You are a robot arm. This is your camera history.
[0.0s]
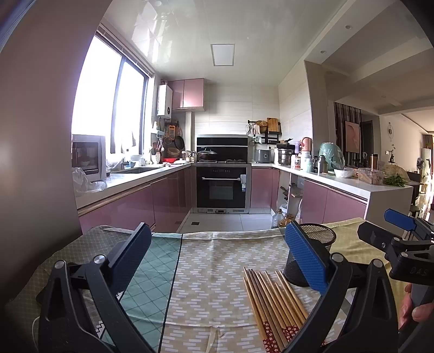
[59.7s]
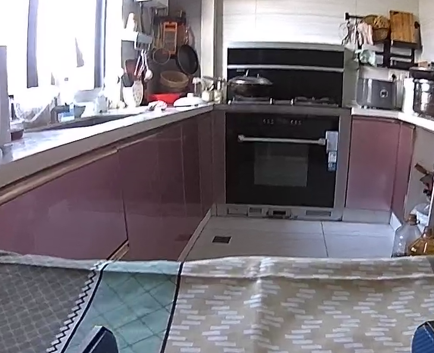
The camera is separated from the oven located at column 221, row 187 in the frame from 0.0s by 8 feet.
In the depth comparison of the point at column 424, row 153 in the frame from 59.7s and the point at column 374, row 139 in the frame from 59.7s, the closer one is the point at column 424, row 153 in the frame from 59.7s.
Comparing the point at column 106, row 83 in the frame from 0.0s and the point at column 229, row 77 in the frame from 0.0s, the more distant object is the point at column 229, row 77 in the frame from 0.0s.
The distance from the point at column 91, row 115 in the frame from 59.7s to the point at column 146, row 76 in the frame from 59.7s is 2 feet.
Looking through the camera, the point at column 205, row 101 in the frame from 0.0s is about 10 feet away.
